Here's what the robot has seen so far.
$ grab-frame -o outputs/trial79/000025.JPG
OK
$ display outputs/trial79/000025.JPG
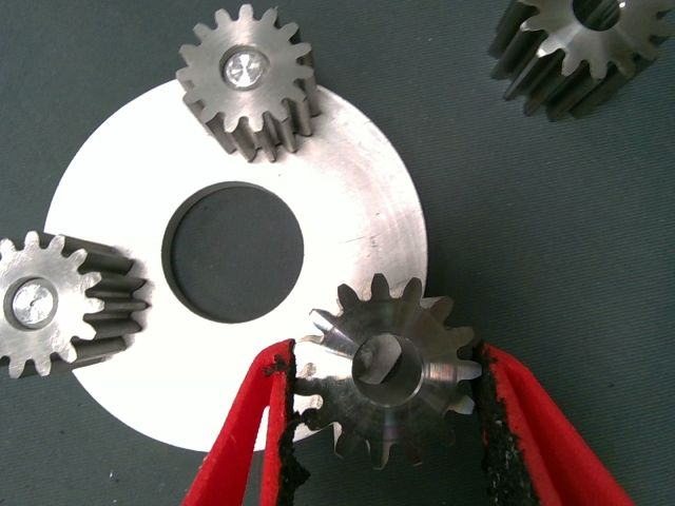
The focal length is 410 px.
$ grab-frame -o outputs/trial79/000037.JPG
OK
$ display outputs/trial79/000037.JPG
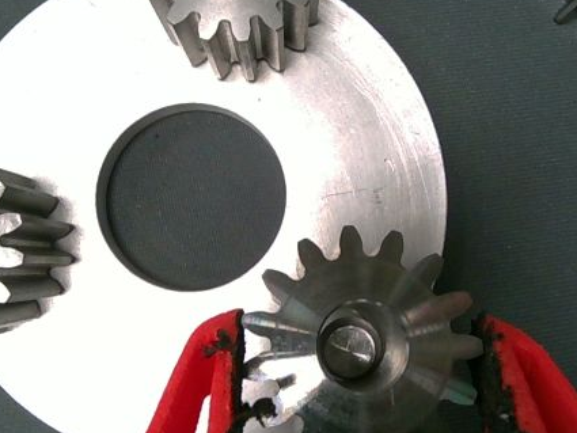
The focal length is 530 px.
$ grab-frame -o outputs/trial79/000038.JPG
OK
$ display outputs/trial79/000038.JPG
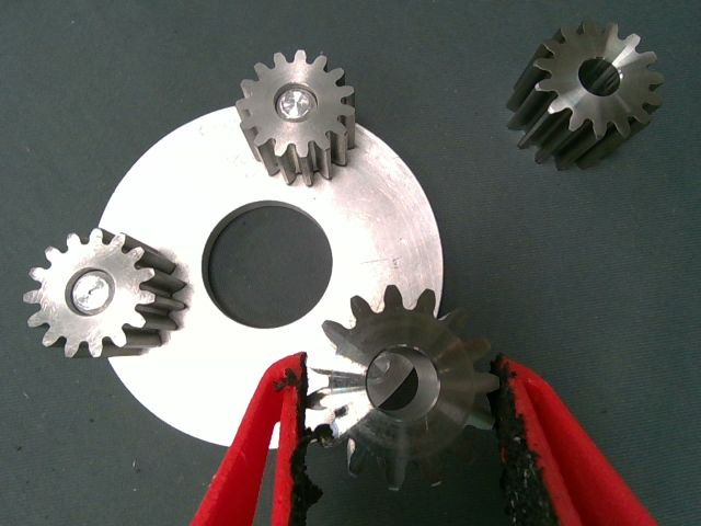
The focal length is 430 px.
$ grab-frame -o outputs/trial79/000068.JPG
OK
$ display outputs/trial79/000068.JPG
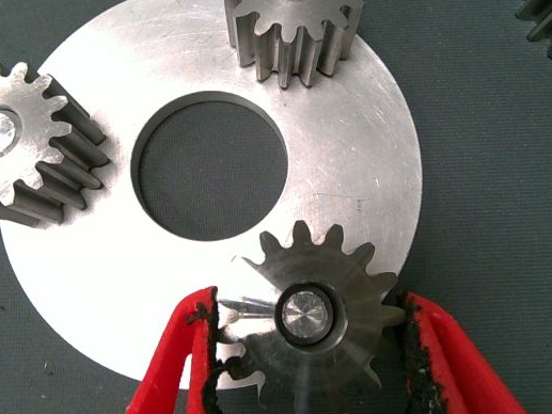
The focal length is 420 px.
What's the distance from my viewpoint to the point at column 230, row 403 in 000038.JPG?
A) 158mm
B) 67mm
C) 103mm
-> A
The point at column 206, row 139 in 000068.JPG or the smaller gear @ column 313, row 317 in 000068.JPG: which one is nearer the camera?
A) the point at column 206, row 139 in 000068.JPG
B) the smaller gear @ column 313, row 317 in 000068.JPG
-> B
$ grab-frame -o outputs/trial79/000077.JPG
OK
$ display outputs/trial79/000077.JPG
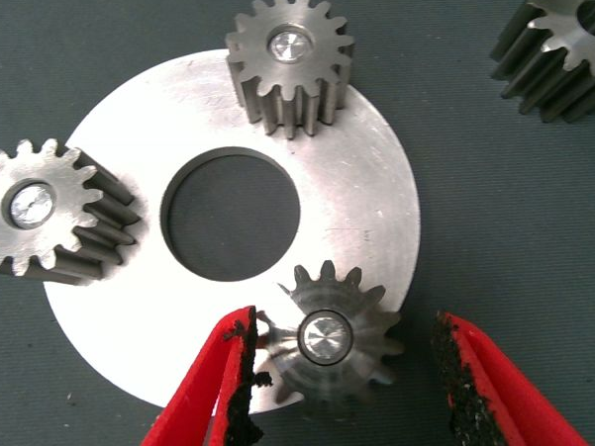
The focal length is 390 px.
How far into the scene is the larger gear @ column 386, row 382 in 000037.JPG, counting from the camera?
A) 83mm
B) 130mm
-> A
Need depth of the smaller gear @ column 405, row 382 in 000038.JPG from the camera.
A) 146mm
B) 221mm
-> A
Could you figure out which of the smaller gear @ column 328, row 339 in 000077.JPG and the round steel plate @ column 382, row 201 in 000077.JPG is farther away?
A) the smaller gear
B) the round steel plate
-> B
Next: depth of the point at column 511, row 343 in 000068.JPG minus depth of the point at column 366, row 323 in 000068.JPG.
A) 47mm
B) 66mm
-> A
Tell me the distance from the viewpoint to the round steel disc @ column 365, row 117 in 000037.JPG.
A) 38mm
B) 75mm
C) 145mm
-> C
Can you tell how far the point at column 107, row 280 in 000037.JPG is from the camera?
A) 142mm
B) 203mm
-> A
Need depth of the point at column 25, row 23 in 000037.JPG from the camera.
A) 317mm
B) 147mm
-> B
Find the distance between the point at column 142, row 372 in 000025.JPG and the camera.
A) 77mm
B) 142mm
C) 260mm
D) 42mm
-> B
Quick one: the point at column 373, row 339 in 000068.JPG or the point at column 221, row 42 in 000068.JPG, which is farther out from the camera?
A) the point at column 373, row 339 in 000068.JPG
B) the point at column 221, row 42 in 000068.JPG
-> B
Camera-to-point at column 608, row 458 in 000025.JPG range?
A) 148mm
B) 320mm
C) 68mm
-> A
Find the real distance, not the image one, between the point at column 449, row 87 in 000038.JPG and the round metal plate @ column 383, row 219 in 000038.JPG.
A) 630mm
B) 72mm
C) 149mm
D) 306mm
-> B
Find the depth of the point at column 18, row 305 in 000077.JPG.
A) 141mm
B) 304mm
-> A
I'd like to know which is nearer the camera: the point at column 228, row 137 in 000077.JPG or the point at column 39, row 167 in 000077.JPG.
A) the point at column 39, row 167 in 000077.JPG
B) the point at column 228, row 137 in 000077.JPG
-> A
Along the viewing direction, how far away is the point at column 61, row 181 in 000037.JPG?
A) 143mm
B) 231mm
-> A
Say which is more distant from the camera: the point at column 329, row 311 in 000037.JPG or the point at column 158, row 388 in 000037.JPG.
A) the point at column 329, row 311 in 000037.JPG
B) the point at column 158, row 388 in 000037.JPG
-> B
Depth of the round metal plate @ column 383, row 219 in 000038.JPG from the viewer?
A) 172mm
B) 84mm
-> A
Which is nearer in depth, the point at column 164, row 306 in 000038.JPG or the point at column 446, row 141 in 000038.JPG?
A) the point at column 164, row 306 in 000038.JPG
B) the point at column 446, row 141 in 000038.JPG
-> A
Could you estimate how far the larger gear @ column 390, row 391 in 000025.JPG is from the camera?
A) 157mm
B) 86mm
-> B
